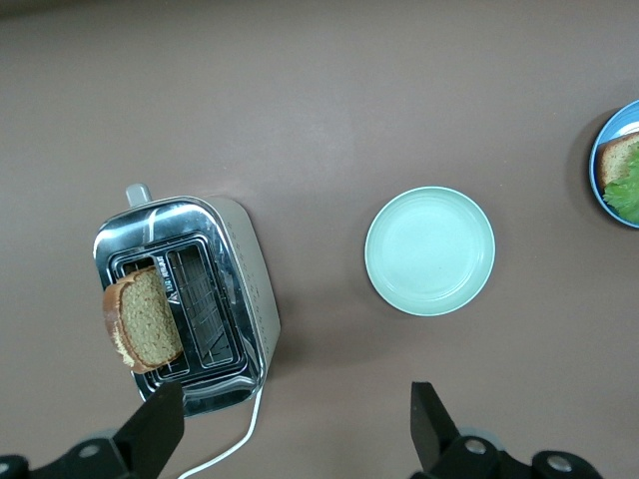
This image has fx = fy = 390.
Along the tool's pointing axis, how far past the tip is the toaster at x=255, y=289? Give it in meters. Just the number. 0.312
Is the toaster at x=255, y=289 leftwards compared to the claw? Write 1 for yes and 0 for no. 1
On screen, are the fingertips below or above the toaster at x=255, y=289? below
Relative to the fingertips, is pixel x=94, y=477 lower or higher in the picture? lower
